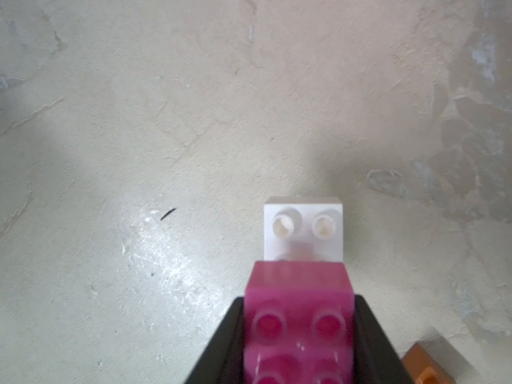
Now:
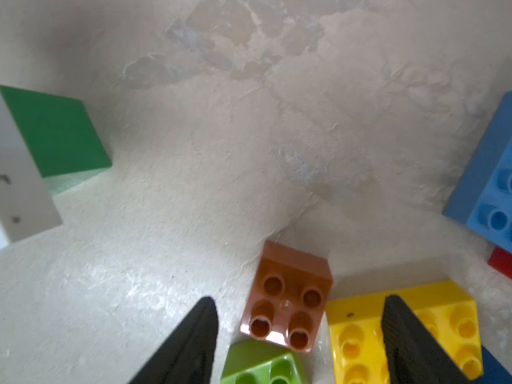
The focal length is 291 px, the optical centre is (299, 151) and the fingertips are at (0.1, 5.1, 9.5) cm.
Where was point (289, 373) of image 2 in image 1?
out of view
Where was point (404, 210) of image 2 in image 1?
out of view
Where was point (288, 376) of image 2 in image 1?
out of view
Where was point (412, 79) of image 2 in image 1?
out of view
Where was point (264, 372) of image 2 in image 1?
out of view
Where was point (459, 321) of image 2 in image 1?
out of view
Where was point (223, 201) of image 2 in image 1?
[397, 299]
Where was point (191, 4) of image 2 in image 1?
[435, 149]
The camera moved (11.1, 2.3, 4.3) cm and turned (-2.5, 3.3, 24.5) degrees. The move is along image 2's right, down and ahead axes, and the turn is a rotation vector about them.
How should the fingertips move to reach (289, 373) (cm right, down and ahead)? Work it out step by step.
Match in image 1: out of view, so can't triangulate
Depth by eye ~ 12.3 cm
Right of the camera ~ -0.4 cm
Down from the camera ~ 8.7 cm
Offset = (right, down, depth) - fingertips = (-0.4, 8.7, 12.3) - (0.1, 5.1, 9.5) = (-0.5, 3.6, 2.8) cm
Between the fingers? no
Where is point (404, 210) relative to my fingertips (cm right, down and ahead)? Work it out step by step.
Match in image 1: out of view, so can't triangulate
Depth by eye ~ 14.1 cm
Right of the camera ~ 5.1 cm
Down from the camera ~ 2.7 cm
Offset = (right, down, depth) - fingertips = (5.1, 2.7, 14.1) - (0.1, 5.1, 9.5) = (5.0, -2.4, 4.6) cm
Between the fingers? no
